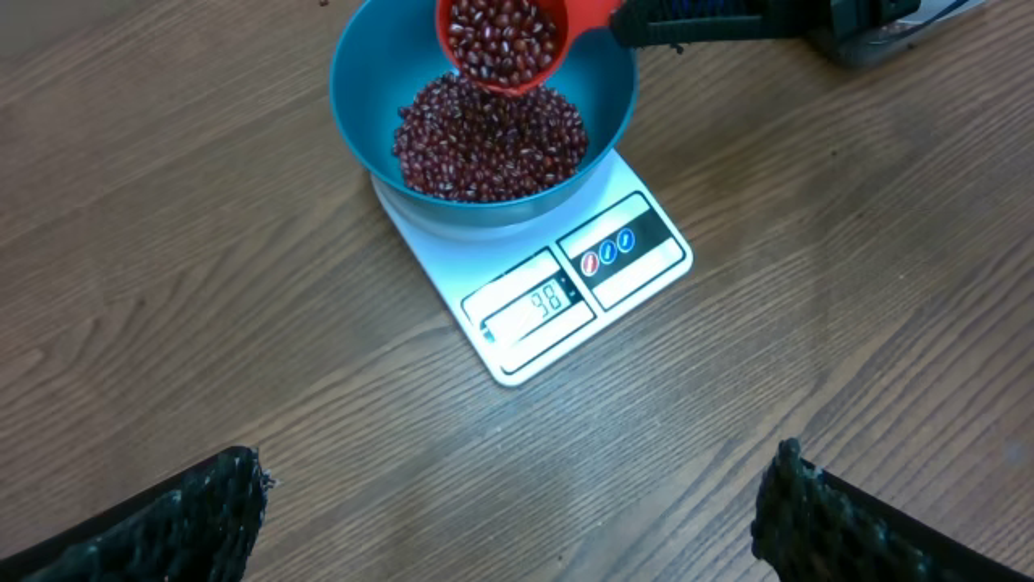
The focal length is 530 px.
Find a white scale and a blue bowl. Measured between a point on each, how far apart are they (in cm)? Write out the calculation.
White scale: at (540, 280), depth ≈ 33.3 cm
Blue bowl: at (390, 59), depth ≈ 31.9 cm
Offset across the image ≈ 16.3 cm
Depth offset = 33.3 − 31.9 = 1.4 cm
Distance = √(offset across the image² + depth offset²) = √(16.3² + 1.4²) = 16.4 cm
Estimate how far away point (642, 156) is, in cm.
38.3
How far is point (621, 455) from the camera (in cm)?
31.8
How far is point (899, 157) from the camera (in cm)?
37.9
